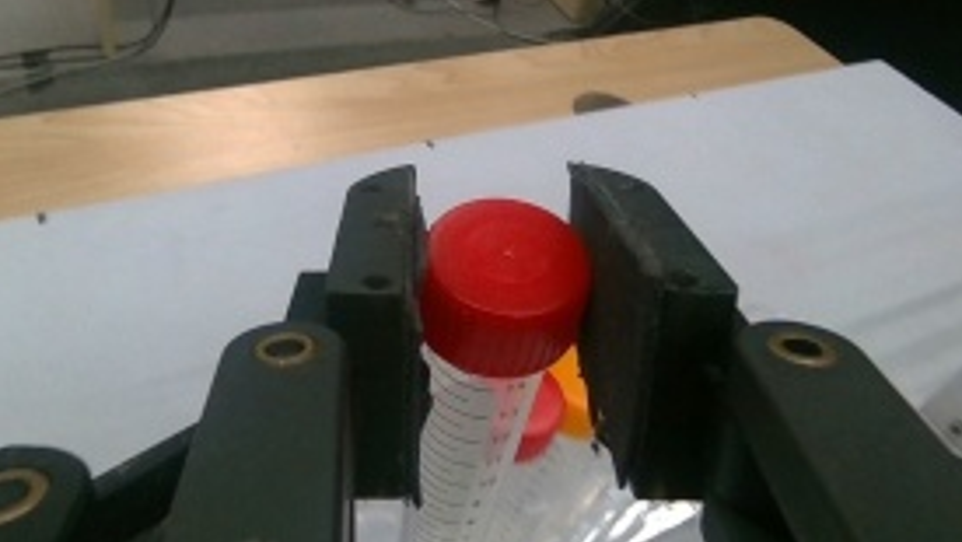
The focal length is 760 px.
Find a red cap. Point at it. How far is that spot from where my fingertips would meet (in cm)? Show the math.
Where the fingertips would meet: pixel (483, 234), depth ≈ 11.2 cm
Red cap: pixel (505, 284), depth ≈ 9.7 cm
Forward = object depth − fingertip depth = 9.7 − 11.2 = -1.5 cm
Right of the fingertips ≈ 0.2 cm
Down from the fingertips ≈ 0.6 cm
Distance = √(forward² + right² + down²) = √((-1.5)² + 0.2² + 0.6²) = 1.6 cm
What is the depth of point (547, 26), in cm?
199.0
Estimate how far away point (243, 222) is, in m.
0.361
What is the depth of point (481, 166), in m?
0.418
